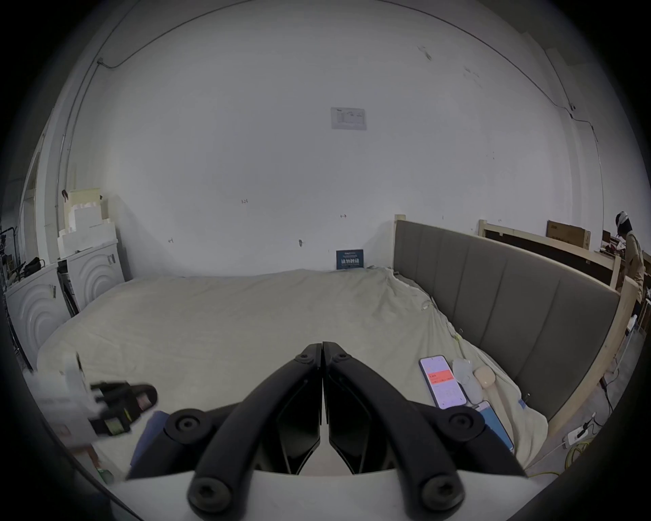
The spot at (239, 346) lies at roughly 517 mm from the camera.
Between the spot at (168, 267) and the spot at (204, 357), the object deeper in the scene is the spot at (168, 267).
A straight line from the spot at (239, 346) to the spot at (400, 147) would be 1375 mm long.
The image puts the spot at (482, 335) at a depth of 401 mm.
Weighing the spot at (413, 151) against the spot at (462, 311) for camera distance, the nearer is the spot at (462, 311).
